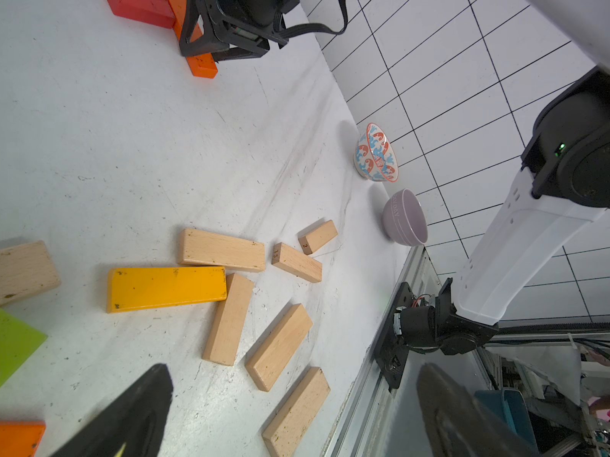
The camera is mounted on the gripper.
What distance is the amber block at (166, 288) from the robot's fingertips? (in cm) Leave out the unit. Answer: 14.7
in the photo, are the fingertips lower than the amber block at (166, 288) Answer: yes
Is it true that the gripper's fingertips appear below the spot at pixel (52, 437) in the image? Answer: no
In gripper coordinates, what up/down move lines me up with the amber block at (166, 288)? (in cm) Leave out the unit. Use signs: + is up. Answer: -4.4
